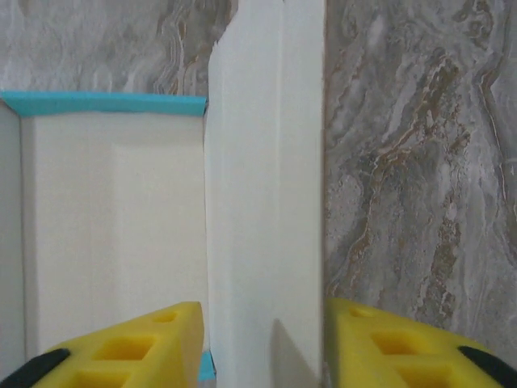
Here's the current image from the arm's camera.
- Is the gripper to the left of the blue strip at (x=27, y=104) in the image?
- No.
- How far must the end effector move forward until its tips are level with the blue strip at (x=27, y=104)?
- 14 centimetres.
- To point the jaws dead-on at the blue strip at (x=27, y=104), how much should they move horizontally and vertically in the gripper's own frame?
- Left by 15 centimetres / up by 4 centimetres.
